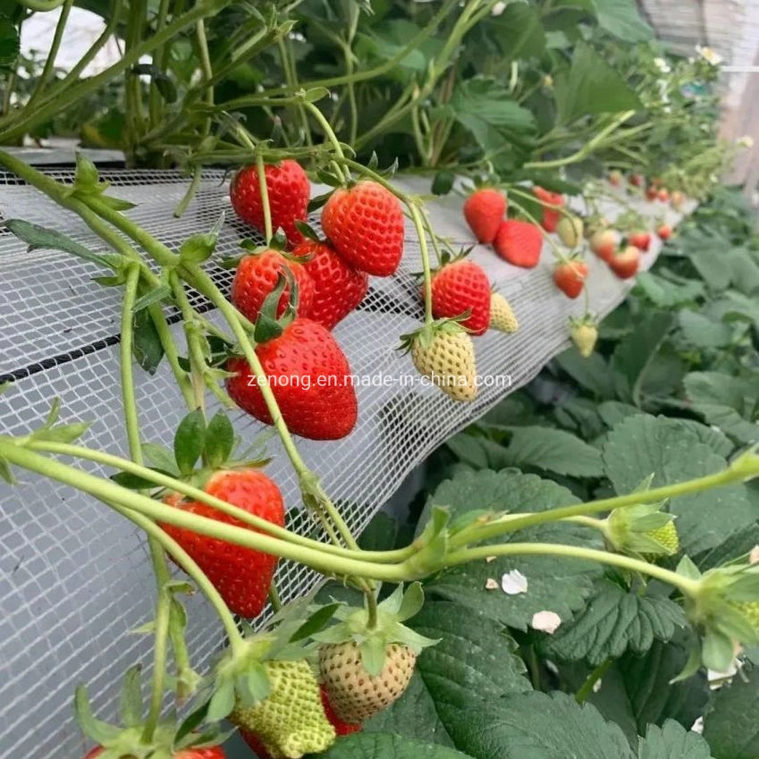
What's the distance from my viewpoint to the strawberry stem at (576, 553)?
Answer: Estimated at 27.1 centimetres.
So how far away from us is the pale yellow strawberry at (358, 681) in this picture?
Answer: I'd say 32.2 centimetres.
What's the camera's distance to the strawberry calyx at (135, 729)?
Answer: About 28.8 centimetres.
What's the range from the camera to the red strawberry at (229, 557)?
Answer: I'd say 30.9 centimetres.
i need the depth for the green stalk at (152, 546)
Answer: It's 30.1 centimetres away.
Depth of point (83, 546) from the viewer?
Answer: Approximately 33.8 centimetres.
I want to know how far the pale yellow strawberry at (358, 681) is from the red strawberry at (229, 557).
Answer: Roughly 5.1 centimetres in a straight line.
